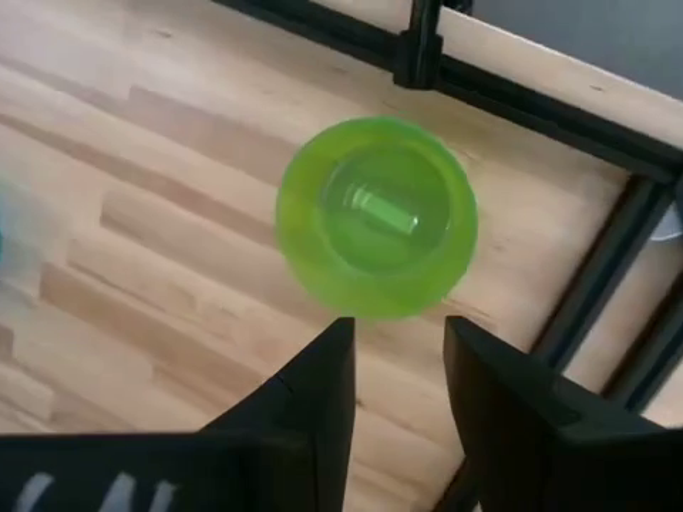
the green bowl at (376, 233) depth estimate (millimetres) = 319
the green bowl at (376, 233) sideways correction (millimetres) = 1 left
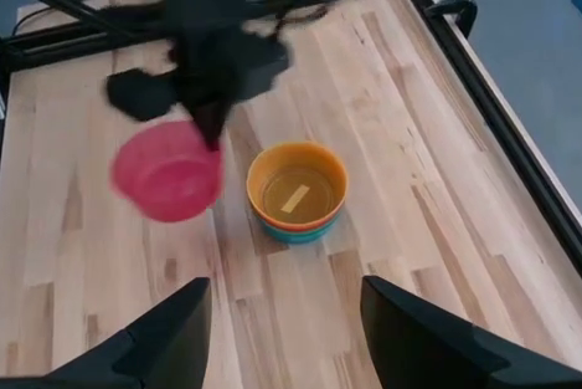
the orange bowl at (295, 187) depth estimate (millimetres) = 545
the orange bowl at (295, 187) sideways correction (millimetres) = 46 right
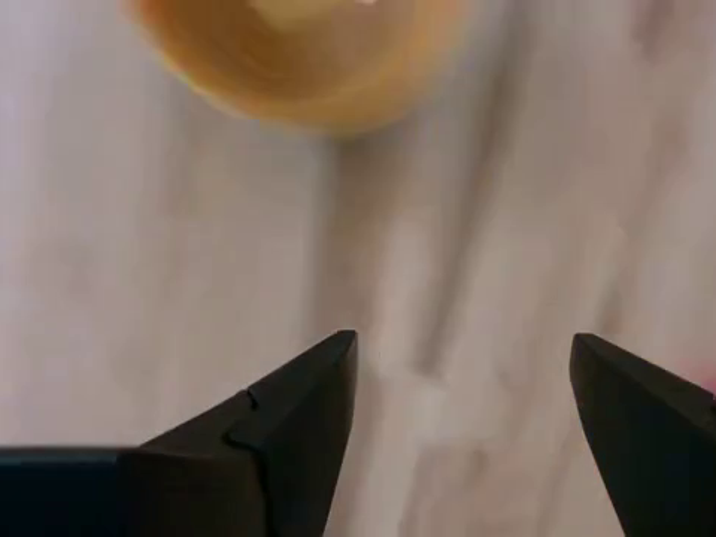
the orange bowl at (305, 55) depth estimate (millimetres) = 226
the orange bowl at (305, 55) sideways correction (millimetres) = 69 left
